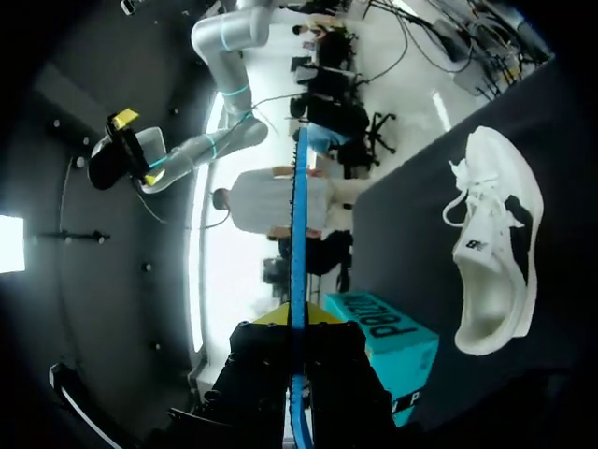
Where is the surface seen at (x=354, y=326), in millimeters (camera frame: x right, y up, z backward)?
(26, -45, -81)

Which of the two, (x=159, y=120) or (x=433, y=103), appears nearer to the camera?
(x=433, y=103)

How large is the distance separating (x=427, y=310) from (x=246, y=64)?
5236 mm

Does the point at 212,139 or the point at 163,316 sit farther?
the point at 163,316

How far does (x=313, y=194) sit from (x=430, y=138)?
106.6 cm

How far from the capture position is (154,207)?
2637mm

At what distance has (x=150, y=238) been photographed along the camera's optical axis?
8.450ft

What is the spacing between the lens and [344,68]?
9.783ft

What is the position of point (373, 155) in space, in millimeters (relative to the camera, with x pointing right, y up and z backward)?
(932, 929, -2250)

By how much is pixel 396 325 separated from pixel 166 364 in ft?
13.494

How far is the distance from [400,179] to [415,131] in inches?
54.53

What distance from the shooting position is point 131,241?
211.2 cm

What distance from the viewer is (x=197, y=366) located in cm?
268.1

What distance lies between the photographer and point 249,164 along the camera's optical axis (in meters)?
3.223

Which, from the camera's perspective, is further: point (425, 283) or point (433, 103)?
point (433, 103)

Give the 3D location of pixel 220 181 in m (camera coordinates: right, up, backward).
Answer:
(-1.366, 0.843, -3.181)

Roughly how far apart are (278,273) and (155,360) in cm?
281.8

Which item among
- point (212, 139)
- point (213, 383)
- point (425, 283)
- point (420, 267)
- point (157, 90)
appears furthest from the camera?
point (213, 383)

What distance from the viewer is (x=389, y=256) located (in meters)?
0.535

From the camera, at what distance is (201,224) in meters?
3.108

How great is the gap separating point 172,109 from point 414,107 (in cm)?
373.6

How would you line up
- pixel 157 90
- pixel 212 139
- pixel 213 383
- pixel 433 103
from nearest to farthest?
pixel 212 139 < pixel 433 103 < pixel 157 90 < pixel 213 383

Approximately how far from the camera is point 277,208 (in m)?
1.263
